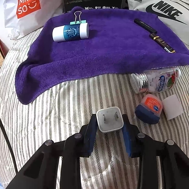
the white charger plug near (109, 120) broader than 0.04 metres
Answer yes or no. no
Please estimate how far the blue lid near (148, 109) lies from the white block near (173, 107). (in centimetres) roughly 4.0 centimetres
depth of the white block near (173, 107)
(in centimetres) roughly 11.4 centimetres
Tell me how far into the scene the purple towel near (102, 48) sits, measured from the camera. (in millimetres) roughly 175 millimetres
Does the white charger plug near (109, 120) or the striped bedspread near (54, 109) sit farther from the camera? the striped bedspread
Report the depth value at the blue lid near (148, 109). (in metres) roughly 0.117 metres
